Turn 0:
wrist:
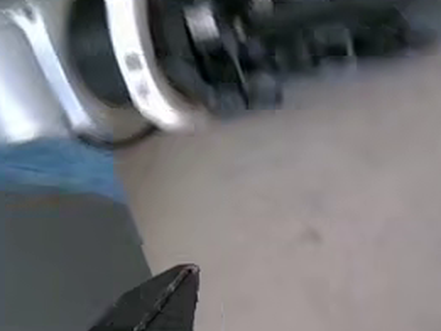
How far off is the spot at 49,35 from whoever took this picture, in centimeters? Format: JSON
{"estimate_cm": 23.6}
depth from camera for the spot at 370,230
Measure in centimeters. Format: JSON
{"estimate_cm": 21.9}
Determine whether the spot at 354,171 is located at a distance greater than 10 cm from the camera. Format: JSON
{"estimate": true}
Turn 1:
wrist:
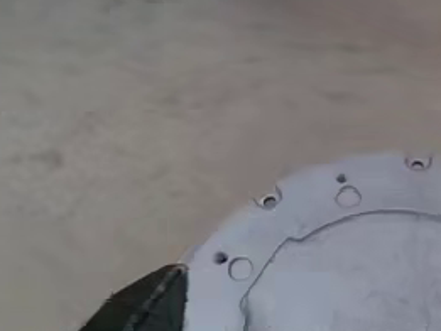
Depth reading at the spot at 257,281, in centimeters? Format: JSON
{"estimate_cm": 11.8}
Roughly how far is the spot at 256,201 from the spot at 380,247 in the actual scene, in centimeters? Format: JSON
{"estimate_cm": 2.5}
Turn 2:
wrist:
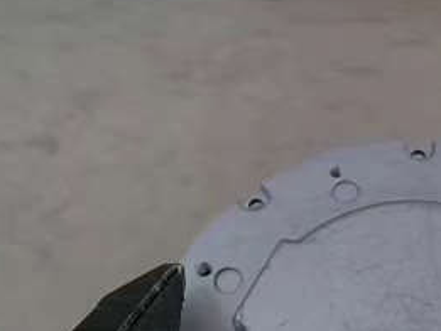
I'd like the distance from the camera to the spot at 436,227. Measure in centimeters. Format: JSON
{"estimate_cm": 10.4}
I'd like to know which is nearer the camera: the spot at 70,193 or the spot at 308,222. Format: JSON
{"estimate": "spot at 308,222"}
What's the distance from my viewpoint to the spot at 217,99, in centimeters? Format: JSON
{"estimate_cm": 18.2}
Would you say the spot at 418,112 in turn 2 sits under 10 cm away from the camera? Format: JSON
{"estimate": false}
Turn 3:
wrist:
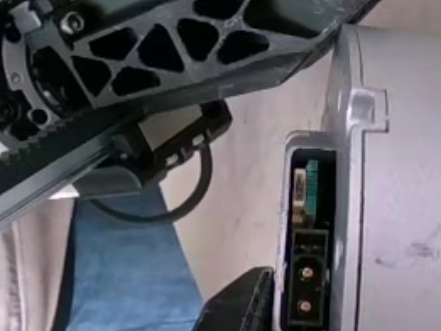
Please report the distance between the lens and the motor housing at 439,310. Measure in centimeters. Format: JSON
{"estimate_cm": 7.0}
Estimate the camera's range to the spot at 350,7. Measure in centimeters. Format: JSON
{"estimate_cm": 10.4}
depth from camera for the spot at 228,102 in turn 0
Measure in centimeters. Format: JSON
{"estimate_cm": 21.8}
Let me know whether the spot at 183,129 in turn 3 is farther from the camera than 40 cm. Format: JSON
{"estimate": false}
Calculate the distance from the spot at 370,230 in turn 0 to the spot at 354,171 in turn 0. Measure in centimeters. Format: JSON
{"estimate_cm": 2.1}
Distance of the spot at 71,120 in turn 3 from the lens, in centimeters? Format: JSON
{"estimate_cm": 13.9}
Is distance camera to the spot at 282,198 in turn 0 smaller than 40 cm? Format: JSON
{"estimate": true}
